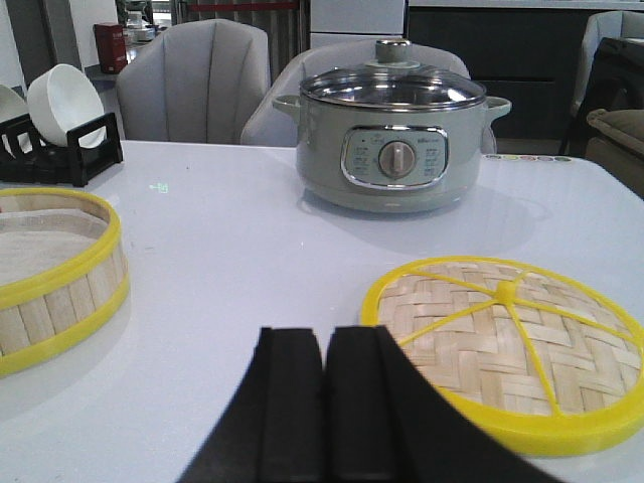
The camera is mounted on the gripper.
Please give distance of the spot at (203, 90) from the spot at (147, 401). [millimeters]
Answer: 1327
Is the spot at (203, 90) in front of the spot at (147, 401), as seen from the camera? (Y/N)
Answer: N
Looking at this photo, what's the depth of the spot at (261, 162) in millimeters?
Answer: 803
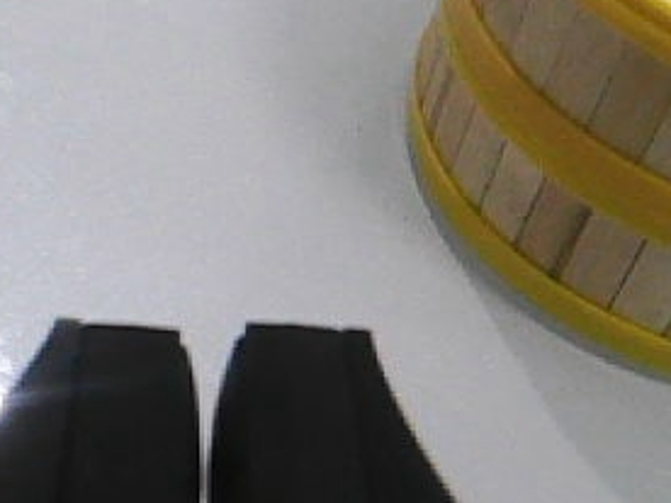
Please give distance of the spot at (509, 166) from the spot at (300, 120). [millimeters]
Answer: 96
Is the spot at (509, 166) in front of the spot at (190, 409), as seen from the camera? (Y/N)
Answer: N
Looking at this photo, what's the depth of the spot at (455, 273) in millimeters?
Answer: 422
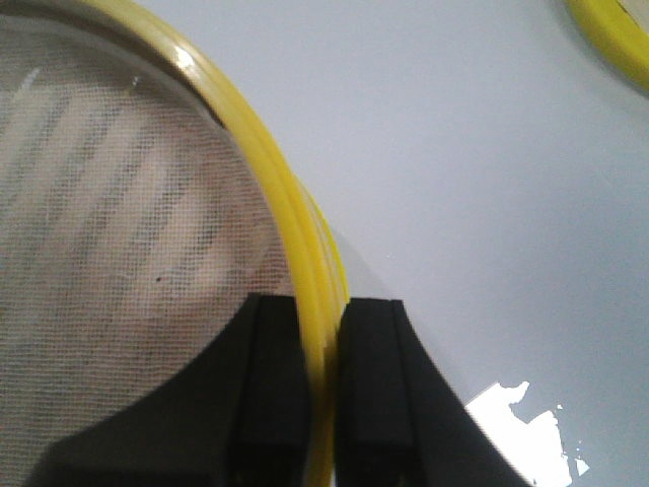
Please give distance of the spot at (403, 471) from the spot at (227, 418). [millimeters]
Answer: 26
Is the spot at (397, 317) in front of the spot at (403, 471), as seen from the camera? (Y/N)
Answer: N
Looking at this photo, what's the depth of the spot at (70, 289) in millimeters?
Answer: 154
